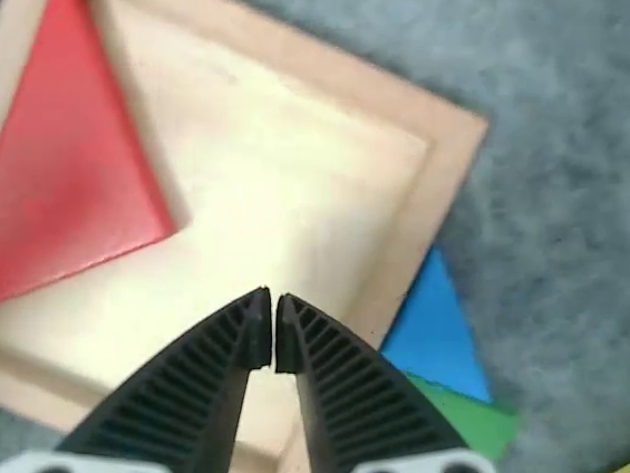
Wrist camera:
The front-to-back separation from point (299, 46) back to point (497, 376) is 2.5 cm.
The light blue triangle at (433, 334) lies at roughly 13.9 cm from the camera.
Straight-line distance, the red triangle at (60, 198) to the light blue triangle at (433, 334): 10.7 cm.
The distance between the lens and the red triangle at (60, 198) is 13.3 cm.
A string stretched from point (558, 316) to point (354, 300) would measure 6.0 cm.
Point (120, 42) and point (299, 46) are 4.7 cm apart.
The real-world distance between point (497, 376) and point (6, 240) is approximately 14.3 cm.
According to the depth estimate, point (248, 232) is 14.0 cm from the camera.
